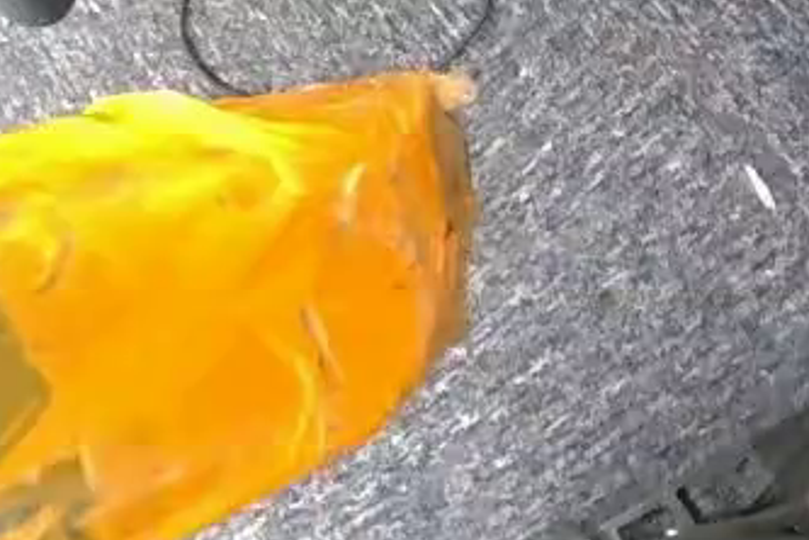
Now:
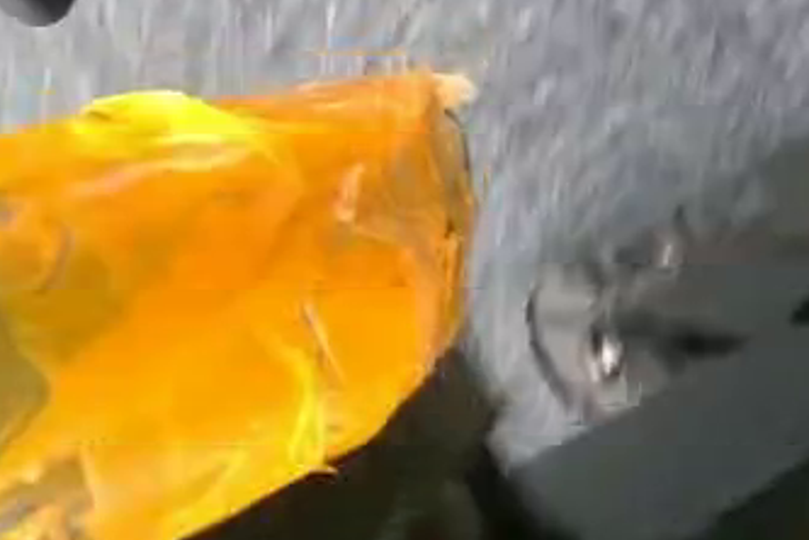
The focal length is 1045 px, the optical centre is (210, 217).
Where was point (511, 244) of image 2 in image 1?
[519, 522]
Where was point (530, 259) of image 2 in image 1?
[538, 537]
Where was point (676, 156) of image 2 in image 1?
[675, 434]
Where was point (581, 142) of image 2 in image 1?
[580, 417]
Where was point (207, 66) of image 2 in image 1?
hidden
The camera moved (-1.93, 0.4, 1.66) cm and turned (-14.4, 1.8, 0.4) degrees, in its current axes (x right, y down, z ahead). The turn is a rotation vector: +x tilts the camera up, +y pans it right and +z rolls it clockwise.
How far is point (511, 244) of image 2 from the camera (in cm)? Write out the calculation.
In image 1: (519, 522)
Lens distortion: small
With the camera's turn undone = (519, 522) rotated by (14.4, -1.8, -0.4) degrees = (473, 248)
Shift in x = 473 − 511 = -38 px
Pixels from centre = 473 − 210 = 263 px
Depth = (focal length × move right − pixels from centre × move ahead) ÷ shift = (1045 × (-1.93) − 263 × 1.66) ÷ (-38) = (-2016.85 − 436.58) ÷ (-38) = -2453.43 ÷ (-38) = 64.6 cm
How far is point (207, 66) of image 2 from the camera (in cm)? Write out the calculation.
In image 1: hidden, so can't triangulate
Depth ≈ 74.2 cm
